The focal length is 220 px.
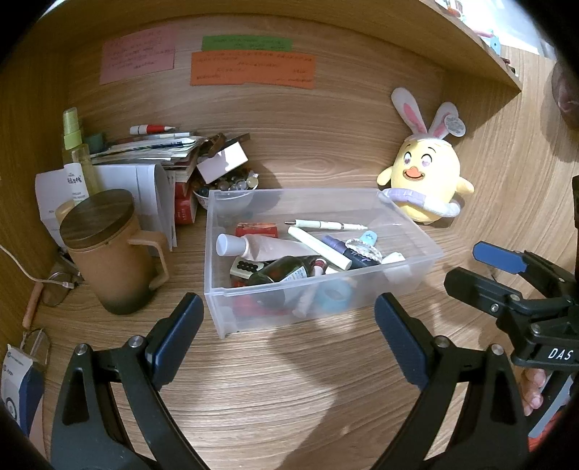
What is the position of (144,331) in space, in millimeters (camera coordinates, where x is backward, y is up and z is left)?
(-184, -104, 154)

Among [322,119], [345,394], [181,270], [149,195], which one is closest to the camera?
[345,394]

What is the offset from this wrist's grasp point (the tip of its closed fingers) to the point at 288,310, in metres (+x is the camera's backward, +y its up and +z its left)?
(-0.066, -0.036, 0.000)

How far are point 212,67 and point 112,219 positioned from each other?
0.29 m

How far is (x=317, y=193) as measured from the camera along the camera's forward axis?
0.31 metres

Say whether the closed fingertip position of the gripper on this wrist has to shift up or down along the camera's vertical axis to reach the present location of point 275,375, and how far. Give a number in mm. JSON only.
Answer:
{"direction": "down", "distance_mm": 94}

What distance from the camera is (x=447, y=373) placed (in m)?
0.05

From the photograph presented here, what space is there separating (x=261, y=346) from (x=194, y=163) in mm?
265

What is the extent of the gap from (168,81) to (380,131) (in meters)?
0.42

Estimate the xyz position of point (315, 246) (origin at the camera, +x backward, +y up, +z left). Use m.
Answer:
(-0.292, -0.016, -0.035)

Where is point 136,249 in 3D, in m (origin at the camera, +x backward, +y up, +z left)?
(-0.177, -0.015, 0.146)

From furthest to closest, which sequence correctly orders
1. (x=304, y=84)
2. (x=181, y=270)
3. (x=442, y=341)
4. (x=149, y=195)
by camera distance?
(x=304, y=84) > (x=181, y=270) > (x=149, y=195) > (x=442, y=341)

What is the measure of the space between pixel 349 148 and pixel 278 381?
419 mm

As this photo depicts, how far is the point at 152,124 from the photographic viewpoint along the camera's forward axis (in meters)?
0.29

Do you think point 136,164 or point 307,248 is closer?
point 136,164

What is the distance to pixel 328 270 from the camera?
258 millimetres

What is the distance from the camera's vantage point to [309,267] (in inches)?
10.20

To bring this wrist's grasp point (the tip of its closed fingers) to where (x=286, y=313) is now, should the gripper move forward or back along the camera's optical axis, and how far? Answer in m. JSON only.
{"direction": "forward", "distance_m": 0.070}

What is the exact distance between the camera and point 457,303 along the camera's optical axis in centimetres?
24.7

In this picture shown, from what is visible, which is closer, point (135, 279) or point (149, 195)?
point (135, 279)

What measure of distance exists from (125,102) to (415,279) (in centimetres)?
51.9

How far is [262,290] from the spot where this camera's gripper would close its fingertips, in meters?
0.04

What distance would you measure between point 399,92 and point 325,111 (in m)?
0.17

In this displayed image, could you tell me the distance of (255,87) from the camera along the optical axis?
1.016ft

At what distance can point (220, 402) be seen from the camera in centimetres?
14.4

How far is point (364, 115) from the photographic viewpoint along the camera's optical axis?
1.242 feet

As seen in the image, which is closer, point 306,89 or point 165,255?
point 165,255
